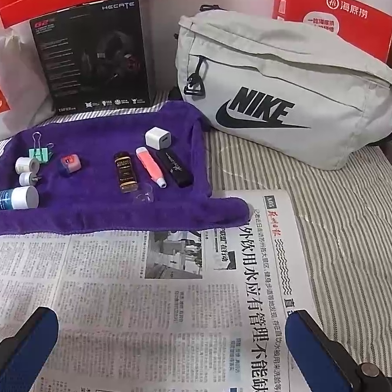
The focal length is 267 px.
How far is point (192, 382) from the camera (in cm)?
20.9
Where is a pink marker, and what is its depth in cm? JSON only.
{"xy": [150, 167], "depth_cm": 35.6}
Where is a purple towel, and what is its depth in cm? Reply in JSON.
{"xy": [97, 211], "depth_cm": 29.1}
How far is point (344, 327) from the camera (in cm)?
22.3
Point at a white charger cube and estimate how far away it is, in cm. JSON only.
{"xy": [159, 138], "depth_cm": 37.5}
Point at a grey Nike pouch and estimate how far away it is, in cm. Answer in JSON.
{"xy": [289, 91], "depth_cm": 30.8}
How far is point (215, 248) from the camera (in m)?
0.29
